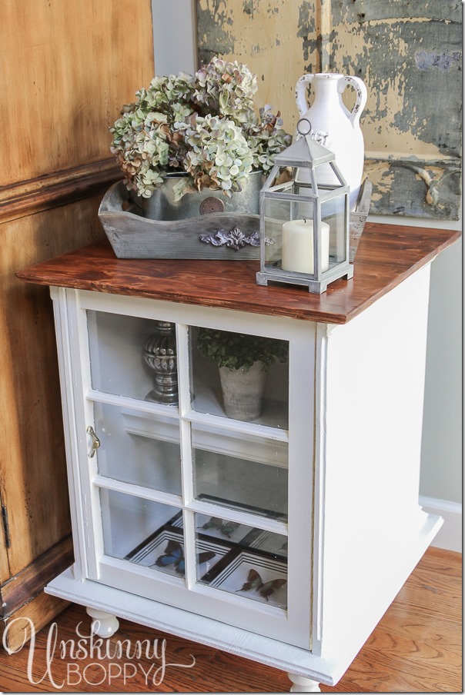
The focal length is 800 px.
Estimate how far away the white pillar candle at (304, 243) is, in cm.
134.1
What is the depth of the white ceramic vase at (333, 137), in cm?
152.4
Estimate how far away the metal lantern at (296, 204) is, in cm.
135.1
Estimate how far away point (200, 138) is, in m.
1.52
